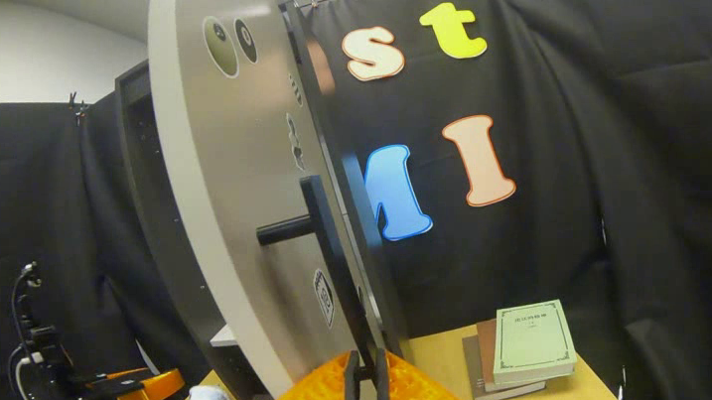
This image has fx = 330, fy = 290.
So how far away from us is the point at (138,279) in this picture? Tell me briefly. That's 81.6 cm.
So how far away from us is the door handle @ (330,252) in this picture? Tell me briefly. That's 13.1 cm.
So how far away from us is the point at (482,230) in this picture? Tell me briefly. That's 90.5 cm.
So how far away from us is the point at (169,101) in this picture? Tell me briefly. That's 9.8 cm.
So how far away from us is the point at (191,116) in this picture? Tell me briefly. That's 10.2 cm.
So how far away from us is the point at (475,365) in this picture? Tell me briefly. That's 62.5 cm.
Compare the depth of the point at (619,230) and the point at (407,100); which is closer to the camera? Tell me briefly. The closer one is the point at (619,230).
